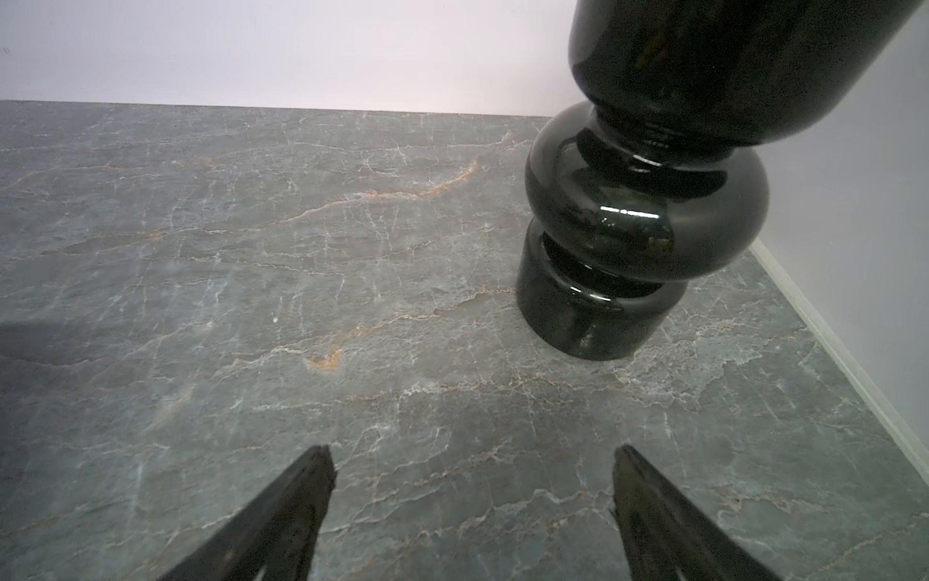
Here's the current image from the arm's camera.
Tell me which way, left or right, the TCP should go for the glossy black vase at pixel (x=639, y=216).
Right.
From the tips of the fingers, how far forward along the approach axis is the glossy black vase at pixel (x=639, y=216)?
2.3 inches.
Identify whether the end effector should move up or down in the wrist image to point at the glossy black vase at pixel (x=639, y=216).
Up.
